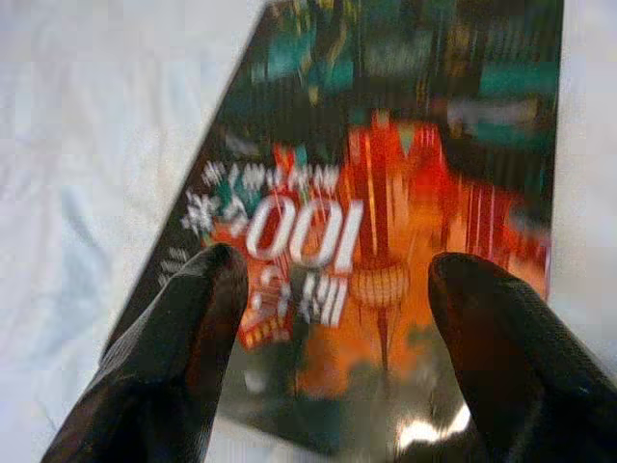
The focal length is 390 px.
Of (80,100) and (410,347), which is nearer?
(410,347)

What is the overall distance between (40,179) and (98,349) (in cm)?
15.0

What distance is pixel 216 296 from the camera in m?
0.075

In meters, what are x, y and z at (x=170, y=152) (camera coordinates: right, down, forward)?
(-0.076, -0.040, 0.216)

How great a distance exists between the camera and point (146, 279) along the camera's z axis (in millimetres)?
159

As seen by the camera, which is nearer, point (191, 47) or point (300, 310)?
point (300, 310)

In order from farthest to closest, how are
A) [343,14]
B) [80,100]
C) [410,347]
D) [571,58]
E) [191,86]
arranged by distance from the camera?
[80,100] → [191,86] → [343,14] → [571,58] → [410,347]

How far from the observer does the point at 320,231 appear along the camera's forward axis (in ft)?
0.458

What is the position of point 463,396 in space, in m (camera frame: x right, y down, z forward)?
(0.040, 0.043, 0.099)

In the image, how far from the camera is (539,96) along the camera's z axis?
132mm

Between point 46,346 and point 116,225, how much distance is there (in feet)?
0.211

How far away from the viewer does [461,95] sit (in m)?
0.144

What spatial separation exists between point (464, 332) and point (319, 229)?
0.066 metres

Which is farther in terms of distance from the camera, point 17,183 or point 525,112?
point 17,183

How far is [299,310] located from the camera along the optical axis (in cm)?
13.0

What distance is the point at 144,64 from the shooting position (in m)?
0.283

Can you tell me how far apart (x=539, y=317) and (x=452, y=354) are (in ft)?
0.111

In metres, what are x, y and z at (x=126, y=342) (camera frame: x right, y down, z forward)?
(-0.029, 0.019, 0.064)

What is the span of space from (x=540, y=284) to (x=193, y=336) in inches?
3.59

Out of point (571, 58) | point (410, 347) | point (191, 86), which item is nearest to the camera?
point (410, 347)

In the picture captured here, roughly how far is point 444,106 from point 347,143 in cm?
3.8

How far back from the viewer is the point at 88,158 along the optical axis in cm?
24.7

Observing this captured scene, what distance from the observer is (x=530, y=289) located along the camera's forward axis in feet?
0.251
